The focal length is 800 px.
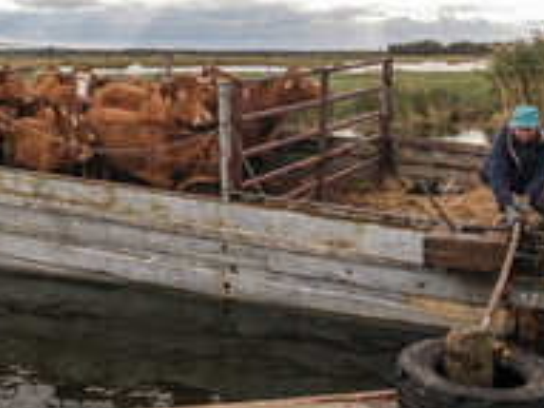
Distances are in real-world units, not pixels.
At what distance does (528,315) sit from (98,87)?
19.1 feet

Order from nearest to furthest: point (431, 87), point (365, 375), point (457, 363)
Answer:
1. point (457, 363)
2. point (365, 375)
3. point (431, 87)

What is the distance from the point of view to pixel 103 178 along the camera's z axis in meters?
10.1

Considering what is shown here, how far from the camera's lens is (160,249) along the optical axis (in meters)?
9.01

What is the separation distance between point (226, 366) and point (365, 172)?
4.45 m

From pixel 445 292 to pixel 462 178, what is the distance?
146 inches

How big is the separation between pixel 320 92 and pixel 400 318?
3304mm

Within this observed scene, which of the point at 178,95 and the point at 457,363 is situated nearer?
the point at 457,363

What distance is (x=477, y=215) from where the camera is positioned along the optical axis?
8803 millimetres

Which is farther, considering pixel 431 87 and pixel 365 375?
pixel 431 87

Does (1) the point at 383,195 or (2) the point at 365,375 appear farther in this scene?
(1) the point at 383,195

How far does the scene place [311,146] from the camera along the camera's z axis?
11.3 meters

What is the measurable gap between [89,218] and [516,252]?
15.7 ft

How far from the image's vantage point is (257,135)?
32.2ft

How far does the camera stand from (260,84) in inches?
375

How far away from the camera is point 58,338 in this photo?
27.2 ft

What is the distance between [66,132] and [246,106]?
7.38 feet

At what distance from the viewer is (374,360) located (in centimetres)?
759

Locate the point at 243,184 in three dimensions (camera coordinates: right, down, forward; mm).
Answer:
(-305, -240, 8733)

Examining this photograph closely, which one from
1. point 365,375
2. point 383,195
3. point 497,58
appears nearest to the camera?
point 365,375

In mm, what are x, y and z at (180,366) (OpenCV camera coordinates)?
(-834, 1469, 7563)

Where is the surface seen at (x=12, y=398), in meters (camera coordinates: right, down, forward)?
(-2.18, 1.61, 6.98)

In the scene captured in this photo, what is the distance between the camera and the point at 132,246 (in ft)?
30.1
